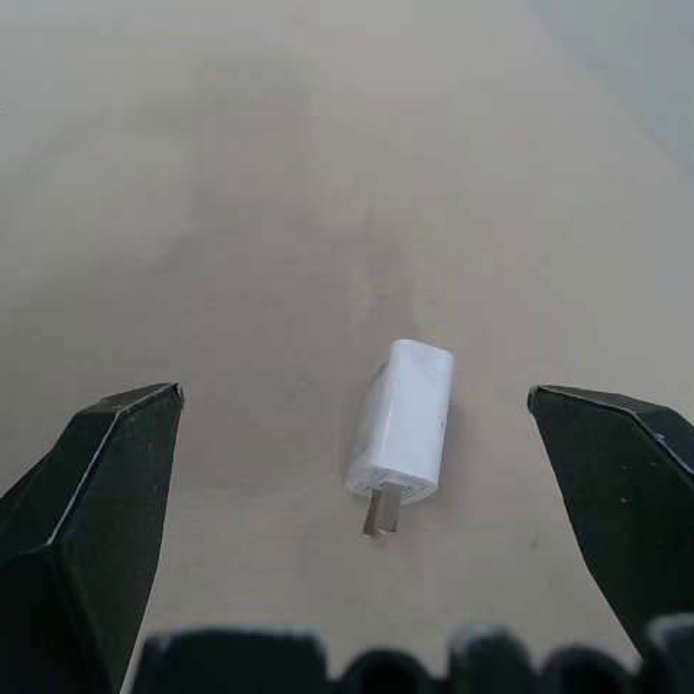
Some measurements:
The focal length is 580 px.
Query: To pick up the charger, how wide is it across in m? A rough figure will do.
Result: 0.03 m.
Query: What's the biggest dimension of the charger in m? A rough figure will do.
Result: 0.06 m.
